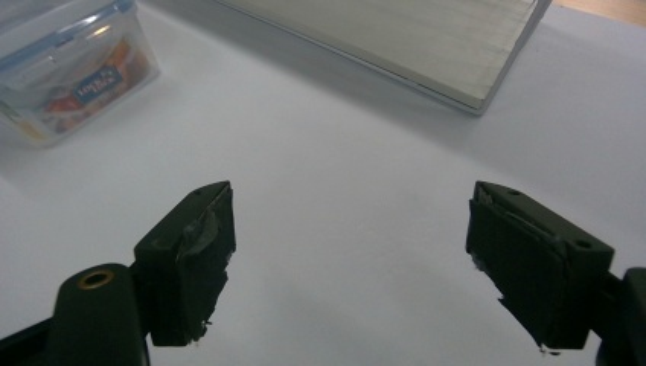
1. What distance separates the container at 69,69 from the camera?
Somewhere near 0.222 metres.
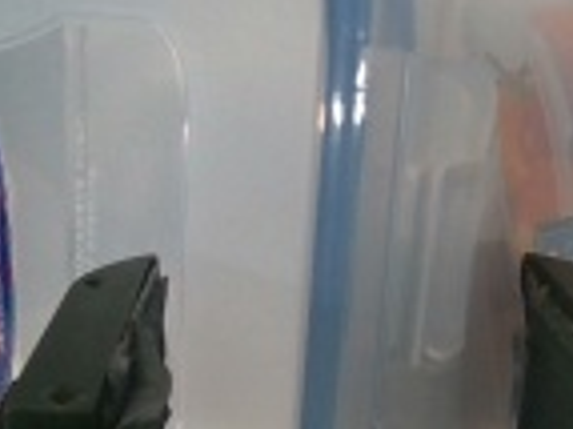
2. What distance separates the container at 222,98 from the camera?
Somewhere near 0.102 metres.
